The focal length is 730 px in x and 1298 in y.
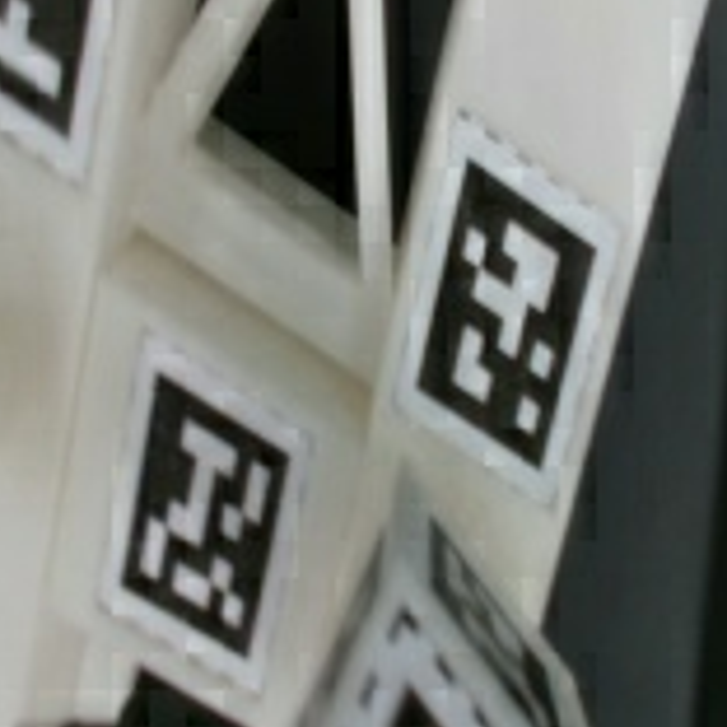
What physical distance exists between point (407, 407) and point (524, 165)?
0.026 meters

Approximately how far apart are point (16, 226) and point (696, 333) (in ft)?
0.564

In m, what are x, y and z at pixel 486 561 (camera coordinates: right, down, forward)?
(0.019, 0.017, 0.110)

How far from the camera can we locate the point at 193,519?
0.111 meters

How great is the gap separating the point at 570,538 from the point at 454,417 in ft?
0.391

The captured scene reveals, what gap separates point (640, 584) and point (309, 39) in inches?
5.13

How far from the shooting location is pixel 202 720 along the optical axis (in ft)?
0.749

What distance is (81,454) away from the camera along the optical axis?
4.31 inches

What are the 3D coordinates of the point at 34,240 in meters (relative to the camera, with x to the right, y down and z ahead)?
(-0.045, -0.009, 0.105)

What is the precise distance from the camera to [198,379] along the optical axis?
0.108 metres

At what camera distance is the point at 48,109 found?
4.04 inches

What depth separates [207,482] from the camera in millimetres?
110

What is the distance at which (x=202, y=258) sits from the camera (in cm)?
11.3

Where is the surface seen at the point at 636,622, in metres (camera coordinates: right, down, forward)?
(0.082, 0.044, 0.216)

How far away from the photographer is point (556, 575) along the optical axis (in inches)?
8.46

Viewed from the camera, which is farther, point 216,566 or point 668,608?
point 668,608

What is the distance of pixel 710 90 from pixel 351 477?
13.6 centimetres

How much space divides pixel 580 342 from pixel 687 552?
13.0 cm

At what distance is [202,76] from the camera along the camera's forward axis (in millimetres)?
110

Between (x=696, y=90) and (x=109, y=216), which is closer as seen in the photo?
(x=109, y=216)
